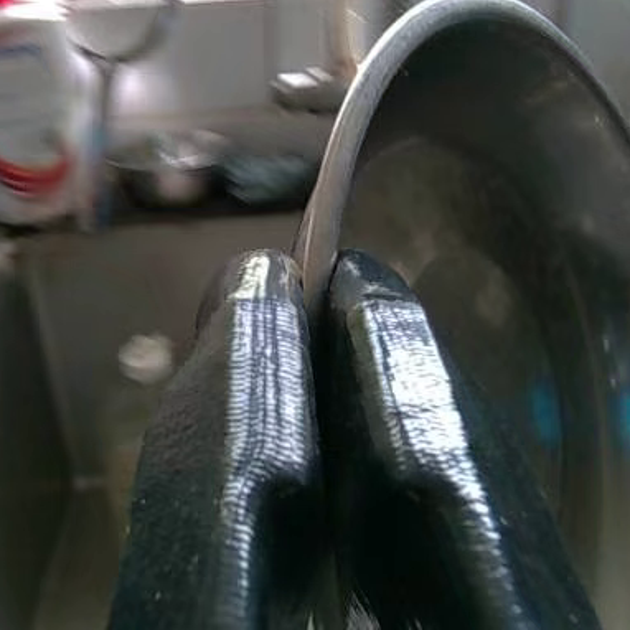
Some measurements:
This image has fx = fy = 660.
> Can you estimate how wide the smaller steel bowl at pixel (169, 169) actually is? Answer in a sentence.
The smaller steel bowl at pixel (169, 169) is roughly 7.0 cm across.
